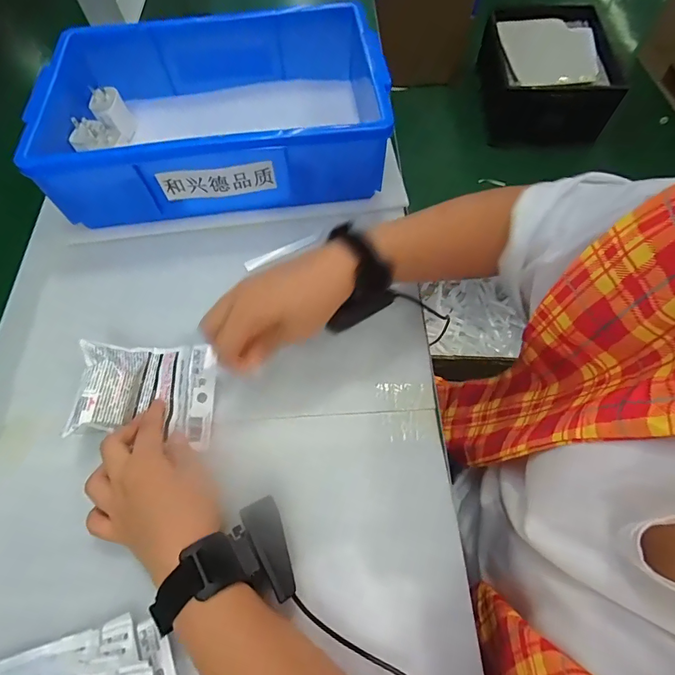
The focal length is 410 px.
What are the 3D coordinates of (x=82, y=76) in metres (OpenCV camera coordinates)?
(-0.311, -0.318, 0.503)

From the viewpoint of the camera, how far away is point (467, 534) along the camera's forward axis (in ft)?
1.37

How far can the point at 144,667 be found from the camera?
28.1cm

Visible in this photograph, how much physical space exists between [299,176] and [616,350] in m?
0.34

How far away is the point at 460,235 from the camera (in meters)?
0.36

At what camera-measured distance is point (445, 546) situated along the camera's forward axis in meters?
0.33

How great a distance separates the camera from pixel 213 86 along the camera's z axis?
556 millimetres

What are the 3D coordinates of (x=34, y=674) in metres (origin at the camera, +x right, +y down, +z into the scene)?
(-0.213, 0.237, 0.290)

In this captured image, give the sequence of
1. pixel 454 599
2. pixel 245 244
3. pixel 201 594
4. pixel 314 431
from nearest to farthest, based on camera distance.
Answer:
pixel 201 594 < pixel 454 599 < pixel 314 431 < pixel 245 244

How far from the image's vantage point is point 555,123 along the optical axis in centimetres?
146.5

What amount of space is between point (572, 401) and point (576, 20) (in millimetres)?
2011

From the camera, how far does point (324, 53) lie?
21.23 inches

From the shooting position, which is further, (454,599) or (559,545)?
(454,599)

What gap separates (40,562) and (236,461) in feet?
0.55

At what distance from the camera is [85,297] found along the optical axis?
45.3 centimetres

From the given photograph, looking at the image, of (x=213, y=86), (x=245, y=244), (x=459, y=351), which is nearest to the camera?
(x=245, y=244)

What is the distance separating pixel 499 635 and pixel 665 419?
0.655 feet

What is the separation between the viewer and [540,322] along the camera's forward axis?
0.33 m

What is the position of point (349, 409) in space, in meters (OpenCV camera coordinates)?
(0.011, 0.067, 0.382)

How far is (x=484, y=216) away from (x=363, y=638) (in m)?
0.35

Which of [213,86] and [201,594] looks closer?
[201,594]

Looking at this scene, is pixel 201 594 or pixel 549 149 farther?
pixel 549 149

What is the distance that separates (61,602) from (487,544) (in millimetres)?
351
